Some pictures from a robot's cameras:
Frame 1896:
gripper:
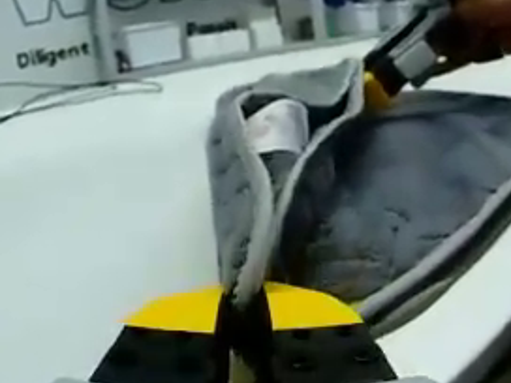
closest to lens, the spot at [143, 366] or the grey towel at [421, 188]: the spot at [143, 366]
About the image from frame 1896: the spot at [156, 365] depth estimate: 8.0 cm
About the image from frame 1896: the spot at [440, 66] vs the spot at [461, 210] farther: the spot at [440, 66]
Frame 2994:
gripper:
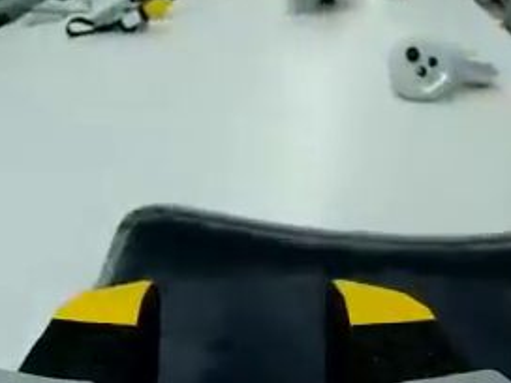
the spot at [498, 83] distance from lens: 37.9 cm
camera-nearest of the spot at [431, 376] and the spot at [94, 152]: the spot at [431, 376]
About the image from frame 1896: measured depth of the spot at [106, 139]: 44.9 cm
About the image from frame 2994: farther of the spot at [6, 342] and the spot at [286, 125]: the spot at [286, 125]
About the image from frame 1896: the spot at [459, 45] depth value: 28.1 cm
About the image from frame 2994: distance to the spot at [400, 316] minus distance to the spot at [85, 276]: -11.9 cm
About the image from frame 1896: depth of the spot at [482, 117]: 27.5 cm
